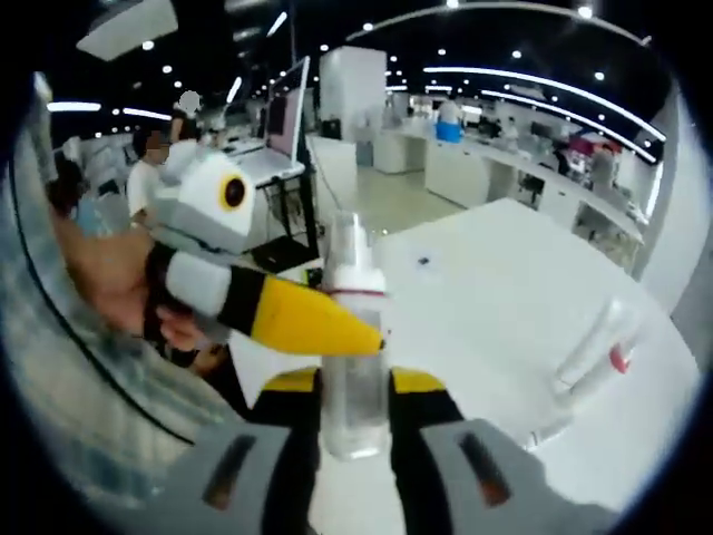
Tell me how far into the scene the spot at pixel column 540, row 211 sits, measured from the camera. Around 163.9 centimetres
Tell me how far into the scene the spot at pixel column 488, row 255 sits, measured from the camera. Around 51.0 centimetres
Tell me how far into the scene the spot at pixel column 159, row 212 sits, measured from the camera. Around 10.0 centimetres
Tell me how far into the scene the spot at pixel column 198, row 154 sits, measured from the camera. Around 11.7 centimetres
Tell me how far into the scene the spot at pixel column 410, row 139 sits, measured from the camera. Around 319.0 centimetres
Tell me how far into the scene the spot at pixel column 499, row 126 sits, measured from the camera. Around 393.8 centimetres
